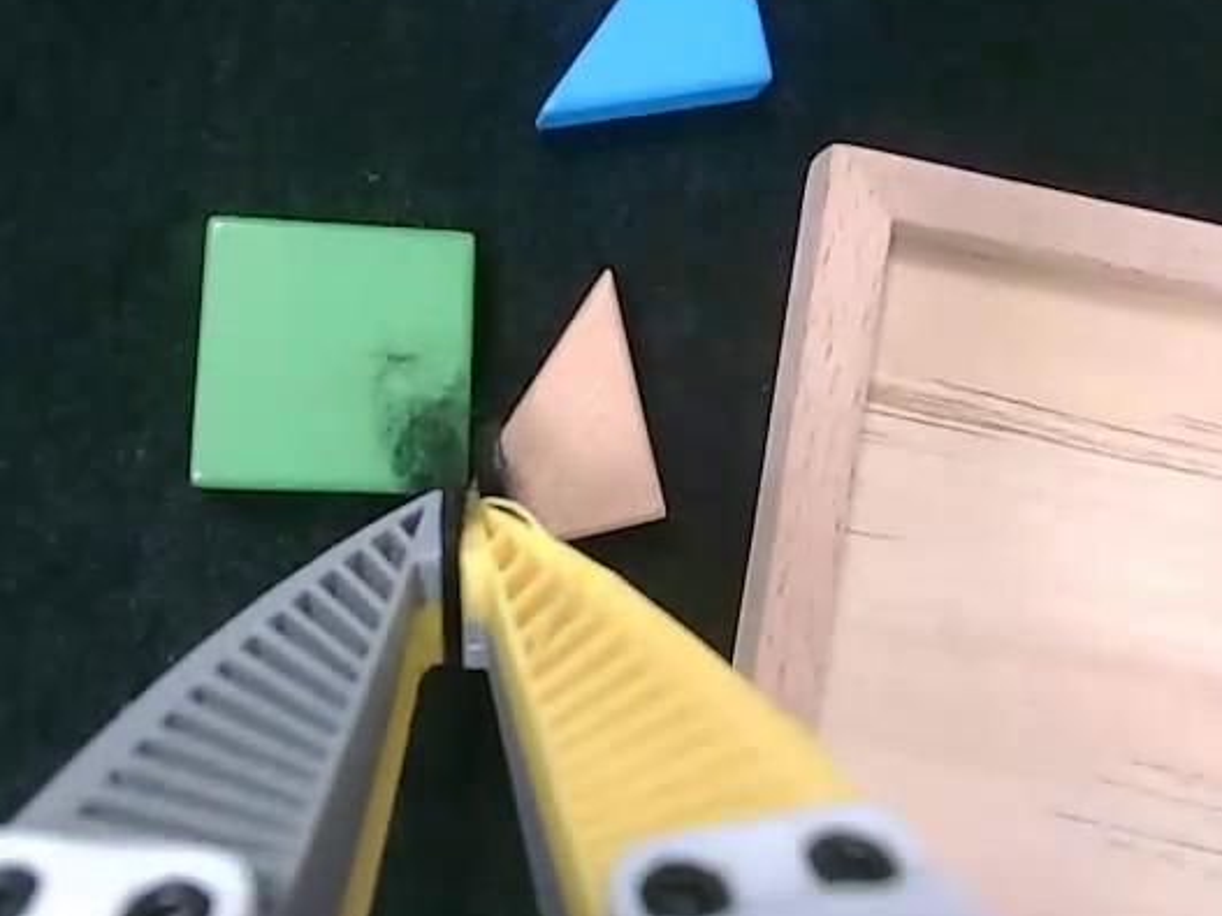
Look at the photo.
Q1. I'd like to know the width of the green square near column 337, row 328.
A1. About 3.4 centimetres

